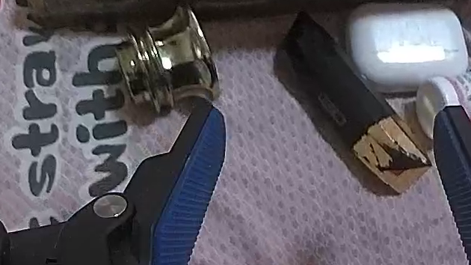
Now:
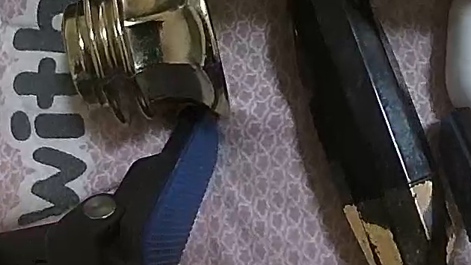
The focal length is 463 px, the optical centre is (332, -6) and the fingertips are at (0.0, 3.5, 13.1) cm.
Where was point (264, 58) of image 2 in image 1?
[236, 70]
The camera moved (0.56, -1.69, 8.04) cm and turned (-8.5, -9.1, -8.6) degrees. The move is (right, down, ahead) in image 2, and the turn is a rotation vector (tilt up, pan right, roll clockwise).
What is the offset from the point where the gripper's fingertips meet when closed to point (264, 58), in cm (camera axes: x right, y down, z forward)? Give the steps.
In image 1: (236, 70)
Lens distortion: small
Corrected for the turn = (236, 70) rotated by (8.5, 9.1, 8.6) degrees = (307, -9)
Disparity in y = -9 − 58 = -67 px
Pixels from centre = -9 − (-6) = -3 px
Depth = (focal length × move down − pixels from centre × move ahead) / disparity = (463 × (-1.69) − (-3) × 8.04) / (-67) = (-782.47 − (-24.12)) / (-67) = -758.35 / (-67) = 11.3 cm
Right of the camera = (x − centre x) × depth / focal length = (264 − 332) × 11.3 / 463 = -1.7 cm
Down from the camera = (y − centre y) × depth / focal length = (58 − (-6)) × 11.3 / 463 = 1.6 cm
Offset = (right, down, depth) − fingertips = (-1.7, 1.6, 11.3) − (0.0, 3.5, 13.1) = (-1.7, -1.9, -1.8) cm
Between the fingers? no
